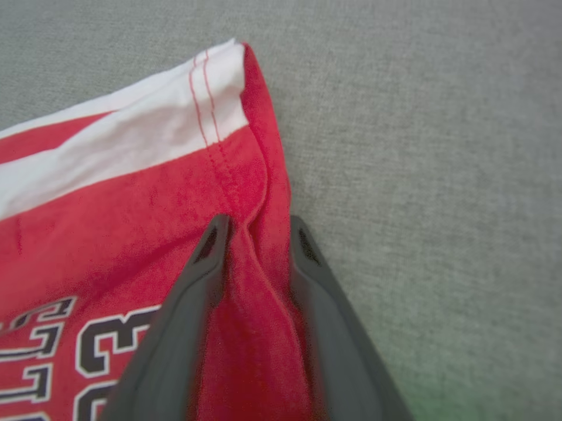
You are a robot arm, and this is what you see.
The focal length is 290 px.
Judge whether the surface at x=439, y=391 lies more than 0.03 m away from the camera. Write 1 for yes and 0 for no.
1

